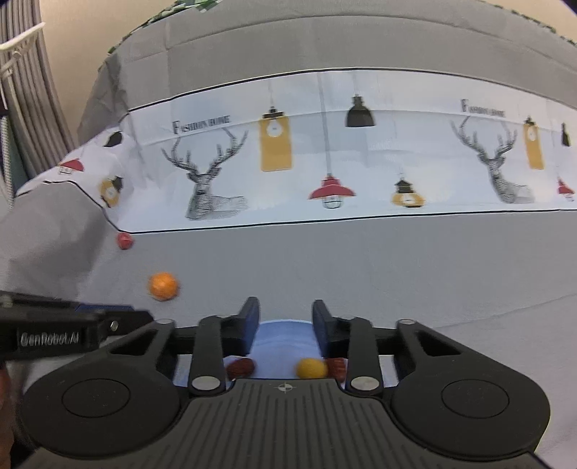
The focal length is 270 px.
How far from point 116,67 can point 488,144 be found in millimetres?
888

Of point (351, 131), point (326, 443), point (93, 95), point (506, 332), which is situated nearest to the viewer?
point (326, 443)

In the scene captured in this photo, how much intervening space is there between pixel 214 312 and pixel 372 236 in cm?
24.9

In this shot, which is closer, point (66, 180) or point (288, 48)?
point (66, 180)

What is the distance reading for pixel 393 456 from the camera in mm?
33

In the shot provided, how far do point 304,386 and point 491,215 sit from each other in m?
0.499

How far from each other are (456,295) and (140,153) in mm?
663

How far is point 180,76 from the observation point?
0.467 meters

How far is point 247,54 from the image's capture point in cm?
44.4

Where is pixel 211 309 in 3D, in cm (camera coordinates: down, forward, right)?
(8.6, 32.9, -9.6)

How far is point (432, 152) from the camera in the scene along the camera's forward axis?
0.455 m

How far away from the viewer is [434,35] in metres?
0.375

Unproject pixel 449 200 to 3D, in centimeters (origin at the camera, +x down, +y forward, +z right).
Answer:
(-7.6, 42.6, 29.6)

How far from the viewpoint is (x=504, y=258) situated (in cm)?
30.8

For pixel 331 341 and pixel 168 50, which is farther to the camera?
pixel 168 50

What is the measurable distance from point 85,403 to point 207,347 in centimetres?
4.3

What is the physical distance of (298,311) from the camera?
1.025 feet

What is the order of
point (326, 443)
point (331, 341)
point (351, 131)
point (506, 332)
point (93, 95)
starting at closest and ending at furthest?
1. point (326, 443)
2. point (331, 341)
3. point (506, 332)
4. point (351, 131)
5. point (93, 95)

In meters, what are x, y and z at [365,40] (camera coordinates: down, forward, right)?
(-0.398, 0.408, 0.155)

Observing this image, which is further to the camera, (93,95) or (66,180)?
(93,95)

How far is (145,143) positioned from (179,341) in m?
0.582

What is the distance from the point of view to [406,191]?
456 mm

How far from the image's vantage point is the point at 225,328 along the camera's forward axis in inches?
3.99
